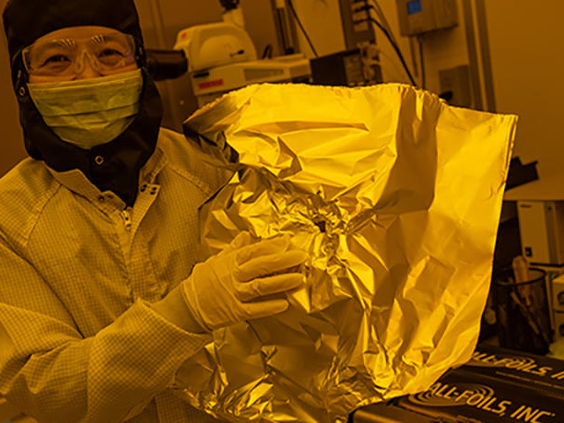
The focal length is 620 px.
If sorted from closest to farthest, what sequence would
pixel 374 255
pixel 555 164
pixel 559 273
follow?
pixel 374 255, pixel 559 273, pixel 555 164

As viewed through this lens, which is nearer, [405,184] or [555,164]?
[405,184]

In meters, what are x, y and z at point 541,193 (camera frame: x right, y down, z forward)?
(0.65, -0.05, 1.58)

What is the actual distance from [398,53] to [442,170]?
4.97 ft

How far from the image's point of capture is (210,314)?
859 mm

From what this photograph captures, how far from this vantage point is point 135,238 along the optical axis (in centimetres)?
105

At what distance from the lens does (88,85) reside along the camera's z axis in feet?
3.36

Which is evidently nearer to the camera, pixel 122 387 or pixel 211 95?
pixel 122 387

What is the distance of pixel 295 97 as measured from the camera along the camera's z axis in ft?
3.04

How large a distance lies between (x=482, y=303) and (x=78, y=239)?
0.64 metres

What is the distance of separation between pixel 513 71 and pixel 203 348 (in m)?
1.46

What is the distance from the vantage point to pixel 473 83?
6.71 feet

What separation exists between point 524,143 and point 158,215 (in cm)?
133

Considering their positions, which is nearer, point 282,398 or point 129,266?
point 282,398

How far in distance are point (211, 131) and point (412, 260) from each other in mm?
355

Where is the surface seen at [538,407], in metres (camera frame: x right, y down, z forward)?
(0.43, 0.33, 1.04)

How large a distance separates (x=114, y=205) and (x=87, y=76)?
223 mm

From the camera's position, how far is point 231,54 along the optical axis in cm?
212

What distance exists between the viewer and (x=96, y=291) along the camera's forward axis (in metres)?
1.02

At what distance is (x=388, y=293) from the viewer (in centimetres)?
79

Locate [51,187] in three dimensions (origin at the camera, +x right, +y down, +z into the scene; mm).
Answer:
(-402, -42, 1063)

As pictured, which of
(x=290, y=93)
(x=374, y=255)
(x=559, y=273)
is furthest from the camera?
(x=559, y=273)

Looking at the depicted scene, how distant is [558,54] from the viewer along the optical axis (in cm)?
181
